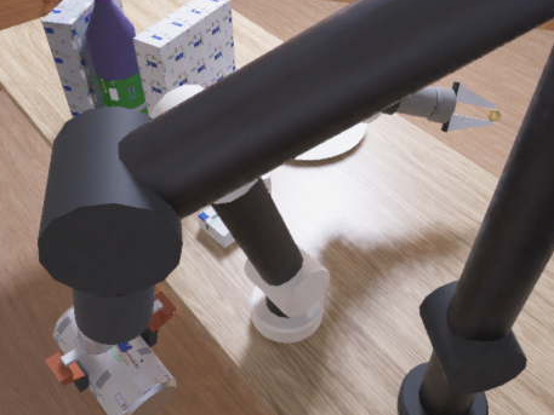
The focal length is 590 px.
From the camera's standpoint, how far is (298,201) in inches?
42.67

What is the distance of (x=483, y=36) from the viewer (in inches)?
13.07

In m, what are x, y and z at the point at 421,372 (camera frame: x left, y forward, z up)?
(-0.197, 0.803, -0.225)

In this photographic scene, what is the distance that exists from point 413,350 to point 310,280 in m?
0.202

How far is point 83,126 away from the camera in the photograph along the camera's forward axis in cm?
39.2

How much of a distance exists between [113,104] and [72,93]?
3.28 inches

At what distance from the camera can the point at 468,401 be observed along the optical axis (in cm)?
71.2

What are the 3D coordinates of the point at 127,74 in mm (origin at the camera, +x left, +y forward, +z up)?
(277, 1092, 248)

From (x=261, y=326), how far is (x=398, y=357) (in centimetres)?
20.5

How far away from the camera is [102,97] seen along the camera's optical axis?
45.19 inches

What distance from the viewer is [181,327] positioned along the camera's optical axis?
1807 millimetres

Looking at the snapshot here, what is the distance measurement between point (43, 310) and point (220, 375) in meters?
0.616

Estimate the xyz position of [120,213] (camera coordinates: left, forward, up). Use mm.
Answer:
(92, 346, -4)

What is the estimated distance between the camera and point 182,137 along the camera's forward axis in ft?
1.170

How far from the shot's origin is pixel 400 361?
2.802 feet

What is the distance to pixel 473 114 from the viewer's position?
253.8 centimetres
